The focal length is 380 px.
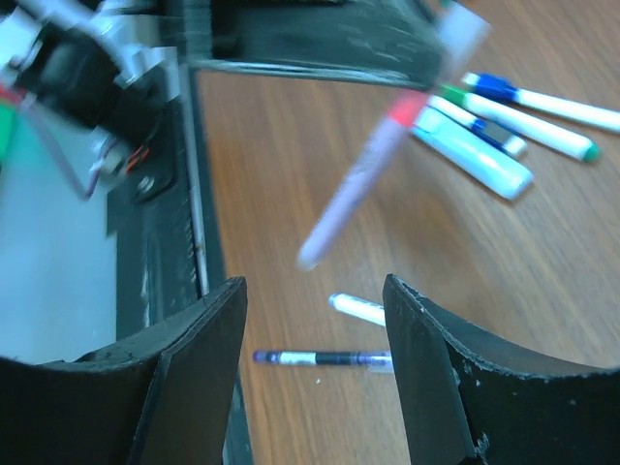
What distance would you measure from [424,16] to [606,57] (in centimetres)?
22.2

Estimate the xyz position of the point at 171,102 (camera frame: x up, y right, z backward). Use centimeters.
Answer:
(17.1, -18.3, -47.6)

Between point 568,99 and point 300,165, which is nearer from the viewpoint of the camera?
point 568,99

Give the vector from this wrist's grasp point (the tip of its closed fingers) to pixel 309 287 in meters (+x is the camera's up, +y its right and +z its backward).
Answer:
(-0.022, -0.005, -0.161)

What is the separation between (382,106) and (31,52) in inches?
12.30

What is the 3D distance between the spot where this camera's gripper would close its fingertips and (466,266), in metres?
0.148

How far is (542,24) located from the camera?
0.919 feet

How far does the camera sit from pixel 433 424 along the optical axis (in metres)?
0.087

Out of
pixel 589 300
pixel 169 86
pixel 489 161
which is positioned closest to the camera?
pixel 589 300

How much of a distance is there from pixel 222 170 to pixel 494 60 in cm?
27.0

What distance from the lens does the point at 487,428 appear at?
2.38 inches

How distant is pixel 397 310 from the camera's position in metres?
0.124

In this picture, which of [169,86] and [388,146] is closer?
[388,146]

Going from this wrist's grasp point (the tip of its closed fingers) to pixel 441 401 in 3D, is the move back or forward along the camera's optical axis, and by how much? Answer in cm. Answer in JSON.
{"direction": "back", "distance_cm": 6.8}

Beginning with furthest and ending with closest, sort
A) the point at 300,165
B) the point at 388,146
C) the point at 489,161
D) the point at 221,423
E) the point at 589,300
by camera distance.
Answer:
the point at 300,165 > the point at 489,161 > the point at 589,300 > the point at 388,146 > the point at 221,423

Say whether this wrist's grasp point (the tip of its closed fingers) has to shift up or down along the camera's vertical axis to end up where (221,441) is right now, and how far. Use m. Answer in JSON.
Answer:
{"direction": "down", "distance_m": 0.043}

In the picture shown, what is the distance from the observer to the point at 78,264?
46.8 cm

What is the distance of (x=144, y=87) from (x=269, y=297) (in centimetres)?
36.2

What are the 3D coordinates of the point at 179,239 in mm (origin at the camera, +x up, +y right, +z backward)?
(-1, -144, -396)

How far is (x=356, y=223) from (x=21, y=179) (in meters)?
0.613

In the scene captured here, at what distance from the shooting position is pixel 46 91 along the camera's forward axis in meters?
0.348

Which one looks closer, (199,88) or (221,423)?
(221,423)

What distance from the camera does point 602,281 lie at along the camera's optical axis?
0.716 ft

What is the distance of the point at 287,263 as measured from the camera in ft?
1.073

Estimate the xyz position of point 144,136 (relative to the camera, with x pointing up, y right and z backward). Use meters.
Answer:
(0.122, -0.206, -0.451)

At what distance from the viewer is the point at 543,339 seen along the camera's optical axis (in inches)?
8.80

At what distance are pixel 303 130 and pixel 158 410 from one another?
1.065 feet
